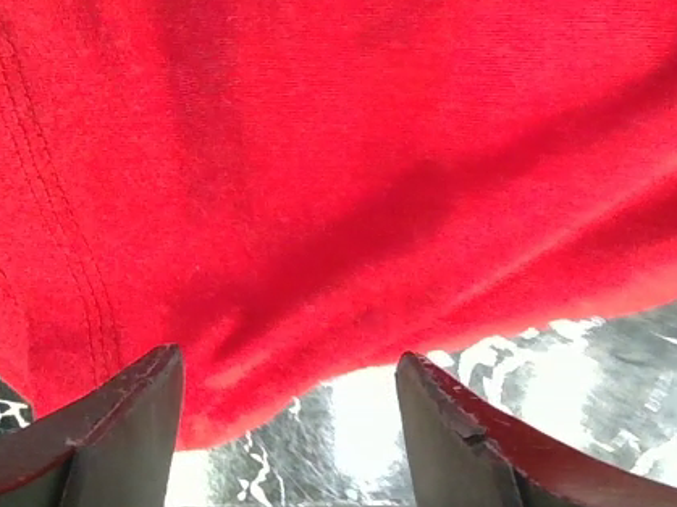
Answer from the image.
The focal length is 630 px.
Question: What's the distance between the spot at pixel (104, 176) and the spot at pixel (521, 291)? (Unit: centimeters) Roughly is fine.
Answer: Best guess: 11 cm.

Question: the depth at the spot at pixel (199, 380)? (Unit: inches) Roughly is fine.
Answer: 7 in, roughly.

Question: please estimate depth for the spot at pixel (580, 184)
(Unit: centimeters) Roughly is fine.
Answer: About 15 cm.

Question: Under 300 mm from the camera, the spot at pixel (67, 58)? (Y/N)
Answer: Y

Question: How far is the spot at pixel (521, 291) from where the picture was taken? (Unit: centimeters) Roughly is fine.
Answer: Looks like 17 cm.

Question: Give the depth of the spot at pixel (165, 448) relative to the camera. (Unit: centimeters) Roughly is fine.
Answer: Depth: 13 cm.

